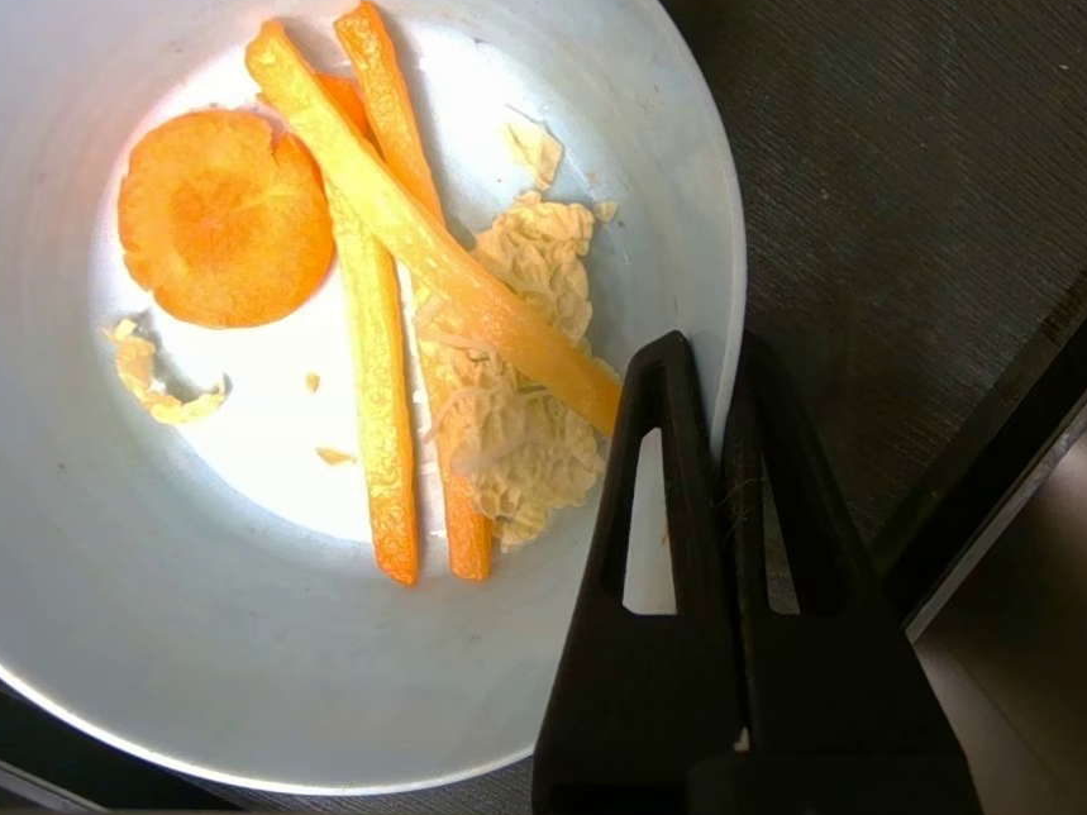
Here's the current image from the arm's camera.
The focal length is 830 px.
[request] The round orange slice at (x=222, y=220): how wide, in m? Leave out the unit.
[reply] 0.035
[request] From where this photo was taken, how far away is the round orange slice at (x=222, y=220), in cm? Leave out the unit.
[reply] 14.3
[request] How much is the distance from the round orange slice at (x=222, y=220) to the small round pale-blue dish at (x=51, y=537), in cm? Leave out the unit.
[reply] 5.8
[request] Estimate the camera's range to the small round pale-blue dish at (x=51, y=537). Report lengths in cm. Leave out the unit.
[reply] 13.1
